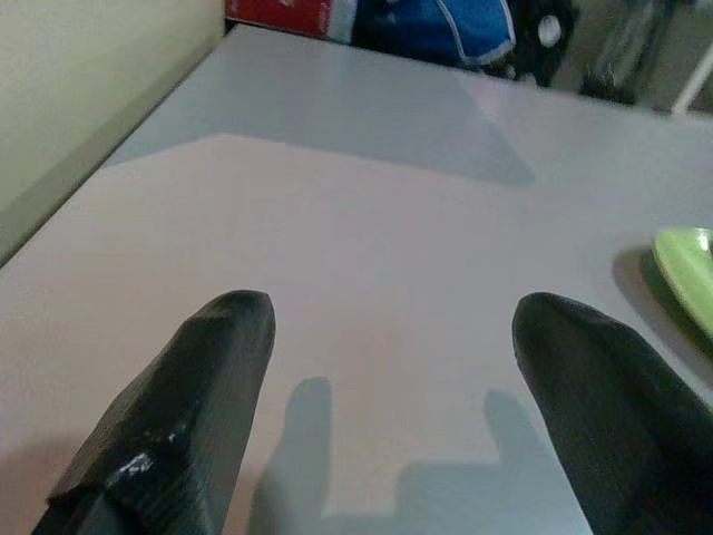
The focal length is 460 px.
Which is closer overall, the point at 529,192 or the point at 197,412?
the point at 197,412

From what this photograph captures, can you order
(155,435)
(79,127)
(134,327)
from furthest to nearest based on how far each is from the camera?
(79,127), (134,327), (155,435)

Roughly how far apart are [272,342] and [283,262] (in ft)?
0.379

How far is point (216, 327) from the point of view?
79 millimetres

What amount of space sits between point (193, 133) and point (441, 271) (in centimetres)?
20.0

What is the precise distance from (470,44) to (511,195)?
540 millimetres

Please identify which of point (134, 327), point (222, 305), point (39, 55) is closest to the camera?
point (222, 305)

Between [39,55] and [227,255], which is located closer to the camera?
[227,255]

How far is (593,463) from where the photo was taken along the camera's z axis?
0.073 metres

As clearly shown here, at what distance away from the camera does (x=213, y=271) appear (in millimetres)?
205

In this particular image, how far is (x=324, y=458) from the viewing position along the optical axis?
14.5 cm

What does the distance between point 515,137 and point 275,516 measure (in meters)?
0.427

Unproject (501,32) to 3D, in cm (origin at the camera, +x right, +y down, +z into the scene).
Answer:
(24.2, -40.5, 77.7)

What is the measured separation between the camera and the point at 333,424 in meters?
0.155

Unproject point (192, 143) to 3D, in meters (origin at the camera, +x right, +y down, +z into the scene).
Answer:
(-0.113, -0.084, 0.304)

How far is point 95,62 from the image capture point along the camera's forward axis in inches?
12.41

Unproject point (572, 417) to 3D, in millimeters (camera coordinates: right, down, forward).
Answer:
(37, 26, 79)

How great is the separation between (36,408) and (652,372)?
0.162 m

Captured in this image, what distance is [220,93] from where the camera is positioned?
0.392 meters

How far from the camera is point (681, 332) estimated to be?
0.782ft

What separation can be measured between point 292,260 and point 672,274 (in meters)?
0.212

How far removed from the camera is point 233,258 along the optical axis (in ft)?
0.708

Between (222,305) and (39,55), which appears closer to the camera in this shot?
(222,305)
